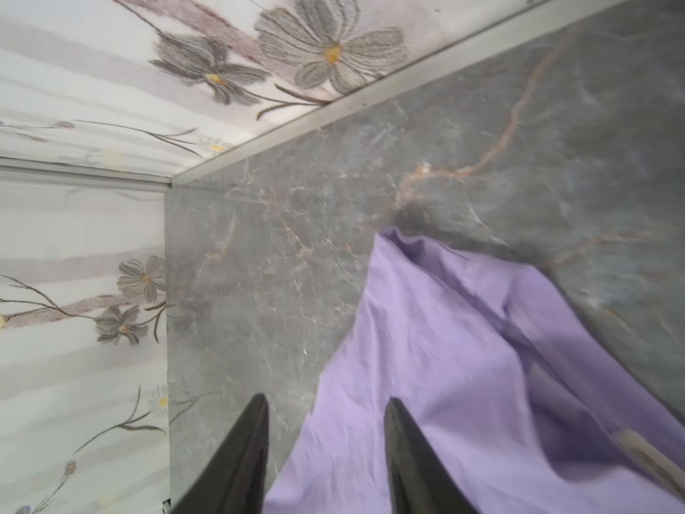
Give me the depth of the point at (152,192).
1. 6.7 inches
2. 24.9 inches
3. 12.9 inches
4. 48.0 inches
2. 24.9 inches
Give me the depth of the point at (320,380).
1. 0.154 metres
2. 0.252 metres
2. 0.252 metres
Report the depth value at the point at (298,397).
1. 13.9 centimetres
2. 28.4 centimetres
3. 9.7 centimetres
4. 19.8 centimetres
2. 28.4 centimetres
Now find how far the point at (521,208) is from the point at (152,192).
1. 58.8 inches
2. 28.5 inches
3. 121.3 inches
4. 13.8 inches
2. 28.5 inches
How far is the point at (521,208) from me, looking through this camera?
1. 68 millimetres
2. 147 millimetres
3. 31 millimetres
2. 147 millimetres
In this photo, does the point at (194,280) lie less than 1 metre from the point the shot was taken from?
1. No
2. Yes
2. Yes
